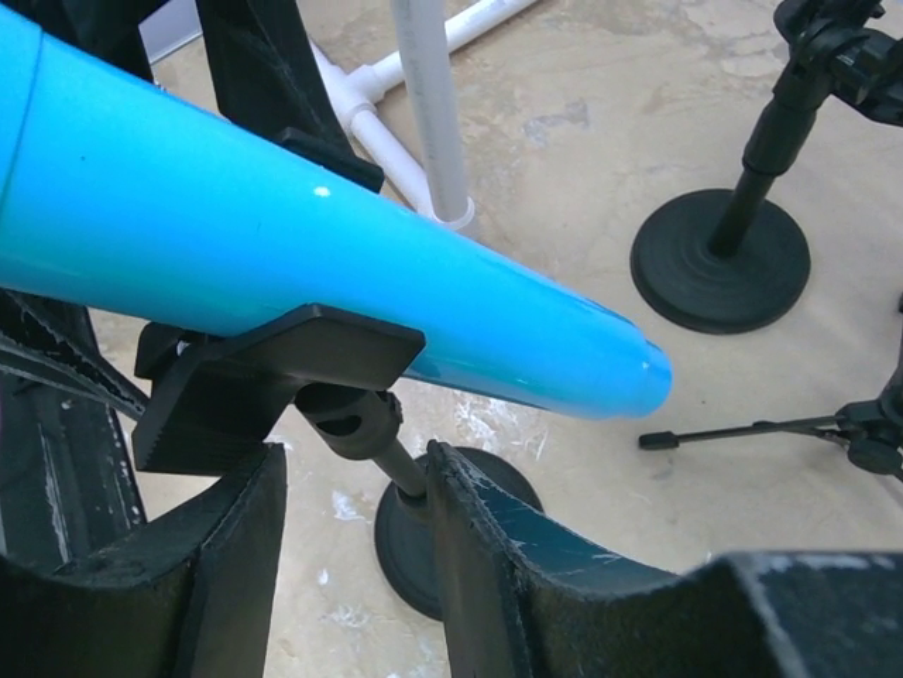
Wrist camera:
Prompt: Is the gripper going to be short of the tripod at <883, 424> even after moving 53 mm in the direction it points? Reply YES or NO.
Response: YES

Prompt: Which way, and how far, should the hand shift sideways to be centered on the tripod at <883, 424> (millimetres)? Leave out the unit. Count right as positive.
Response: +266

